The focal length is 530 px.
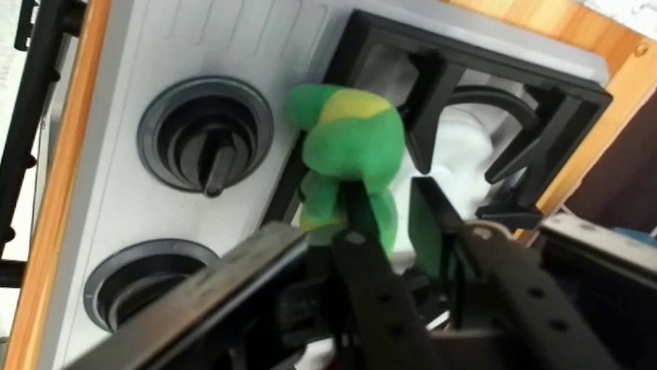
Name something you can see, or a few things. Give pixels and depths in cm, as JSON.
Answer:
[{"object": "green toy", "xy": [354, 145], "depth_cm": 15.2}]

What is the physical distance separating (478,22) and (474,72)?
0.020 metres

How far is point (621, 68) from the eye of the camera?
0.266 meters

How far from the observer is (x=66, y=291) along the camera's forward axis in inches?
8.31

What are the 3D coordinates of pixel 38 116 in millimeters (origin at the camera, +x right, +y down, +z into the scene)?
(-133, -31, 239)

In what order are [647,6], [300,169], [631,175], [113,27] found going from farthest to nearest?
1. [631,175]
2. [647,6]
3. [300,169]
4. [113,27]

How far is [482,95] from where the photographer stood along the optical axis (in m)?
0.204

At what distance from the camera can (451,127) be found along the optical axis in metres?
0.217

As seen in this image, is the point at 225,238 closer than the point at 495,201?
Yes

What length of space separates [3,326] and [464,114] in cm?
110.0

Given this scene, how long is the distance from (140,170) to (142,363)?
11.1cm

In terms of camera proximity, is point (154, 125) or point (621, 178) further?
point (621, 178)

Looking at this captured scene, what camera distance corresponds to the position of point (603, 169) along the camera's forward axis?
312mm

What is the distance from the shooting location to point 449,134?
0.717ft

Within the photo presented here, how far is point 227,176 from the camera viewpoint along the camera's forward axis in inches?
7.20

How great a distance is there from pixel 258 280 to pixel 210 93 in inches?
3.44

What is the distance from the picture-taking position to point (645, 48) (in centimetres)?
26.2

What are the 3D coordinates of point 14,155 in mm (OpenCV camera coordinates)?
(-150, -14, 248)
